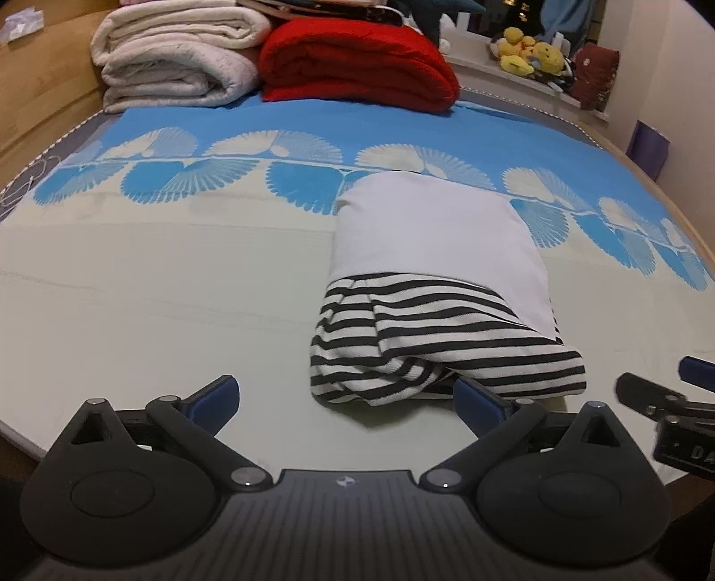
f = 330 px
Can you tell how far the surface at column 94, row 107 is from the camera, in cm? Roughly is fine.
74 cm.
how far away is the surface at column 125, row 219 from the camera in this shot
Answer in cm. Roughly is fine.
42 cm.
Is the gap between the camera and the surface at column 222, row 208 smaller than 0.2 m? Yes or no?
No.
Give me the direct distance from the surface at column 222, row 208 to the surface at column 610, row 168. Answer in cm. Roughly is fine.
124 cm.
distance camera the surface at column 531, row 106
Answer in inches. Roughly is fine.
47 in.
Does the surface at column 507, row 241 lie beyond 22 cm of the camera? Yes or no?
Yes.
